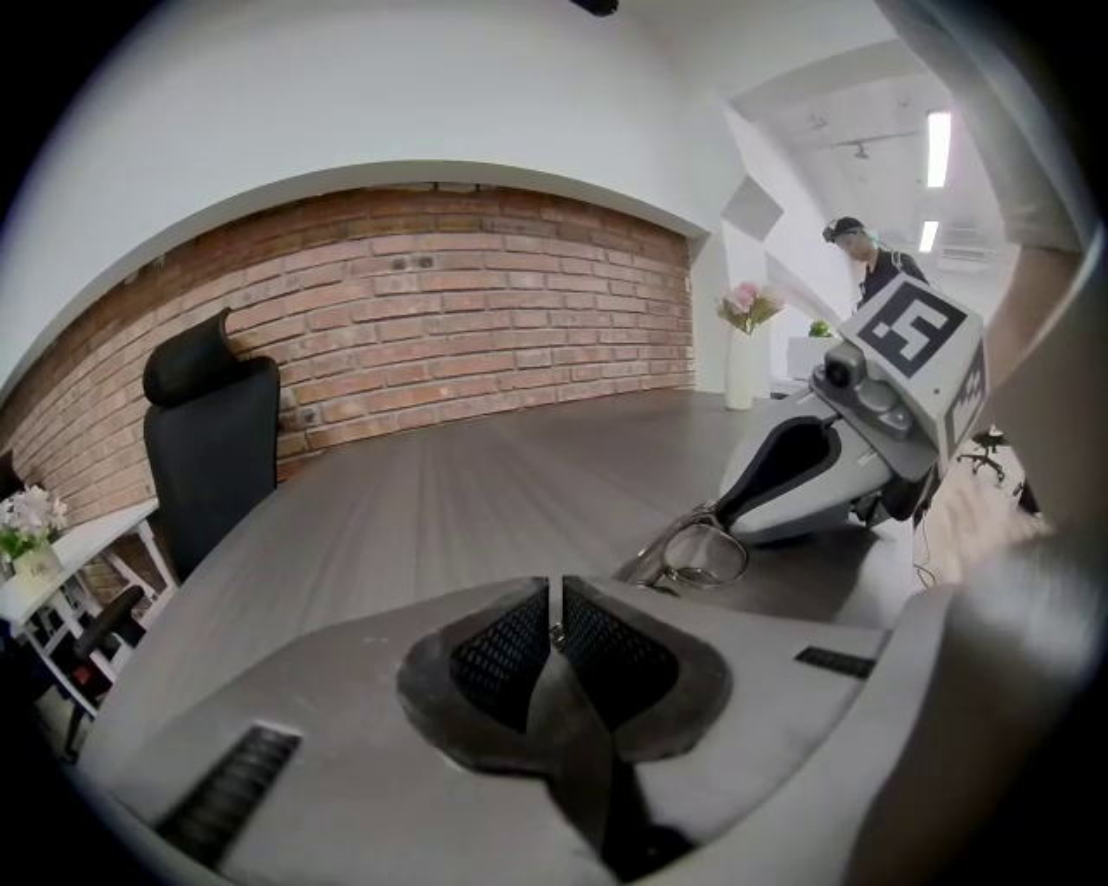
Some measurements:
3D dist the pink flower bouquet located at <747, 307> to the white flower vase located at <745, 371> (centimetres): 15.1
